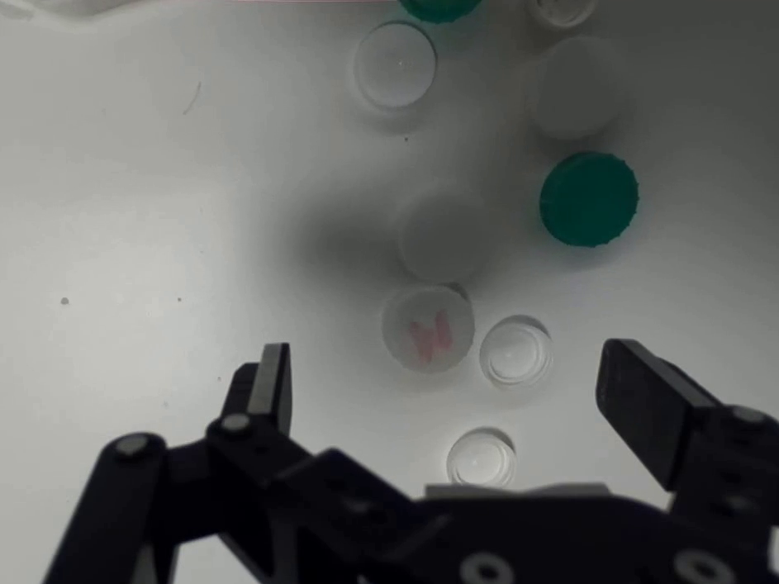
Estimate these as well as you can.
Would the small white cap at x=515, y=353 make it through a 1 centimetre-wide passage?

nope

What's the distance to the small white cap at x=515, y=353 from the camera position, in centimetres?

approx. 25.7 centimetres

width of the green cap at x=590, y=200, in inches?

approx. 1.7 inches

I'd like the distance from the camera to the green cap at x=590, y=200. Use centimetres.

approx. 23.8 centimetres

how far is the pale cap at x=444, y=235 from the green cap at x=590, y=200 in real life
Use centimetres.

approx. 6.3 centimetres

